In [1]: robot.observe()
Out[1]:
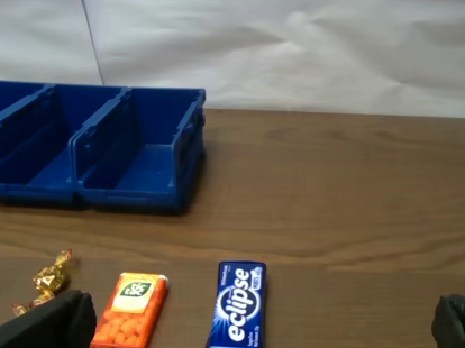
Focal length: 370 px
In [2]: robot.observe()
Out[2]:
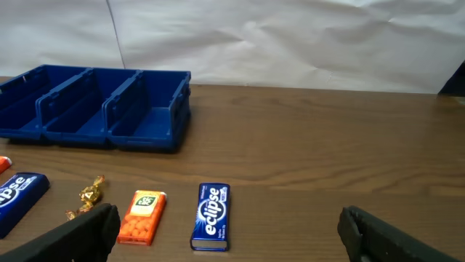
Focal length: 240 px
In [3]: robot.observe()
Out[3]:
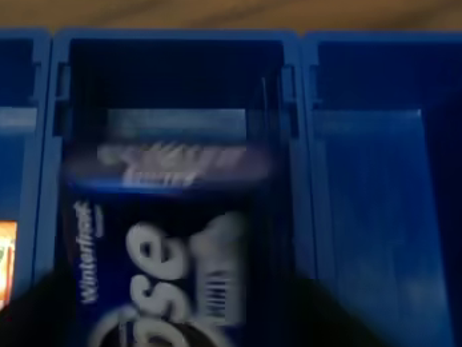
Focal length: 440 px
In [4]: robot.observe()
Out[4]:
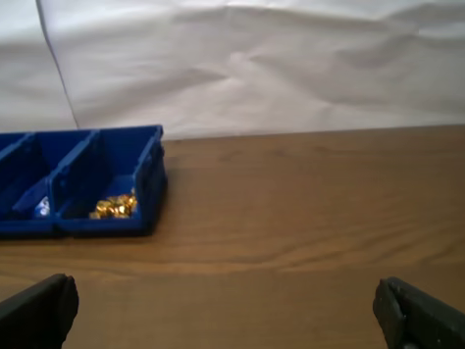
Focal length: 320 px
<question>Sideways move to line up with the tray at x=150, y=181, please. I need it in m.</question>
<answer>left 0.103 m</answer>
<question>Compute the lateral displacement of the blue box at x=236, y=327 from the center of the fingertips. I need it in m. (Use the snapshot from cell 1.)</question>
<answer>left 0.023 m</answer>
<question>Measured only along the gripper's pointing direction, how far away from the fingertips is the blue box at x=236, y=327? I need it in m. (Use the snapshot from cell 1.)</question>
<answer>about 0.100 m</answer>
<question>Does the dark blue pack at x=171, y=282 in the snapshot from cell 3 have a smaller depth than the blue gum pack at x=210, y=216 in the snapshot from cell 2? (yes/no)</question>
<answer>yes</answer>
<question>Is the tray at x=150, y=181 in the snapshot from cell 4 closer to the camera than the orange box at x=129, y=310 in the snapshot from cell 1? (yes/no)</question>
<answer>no</answer>
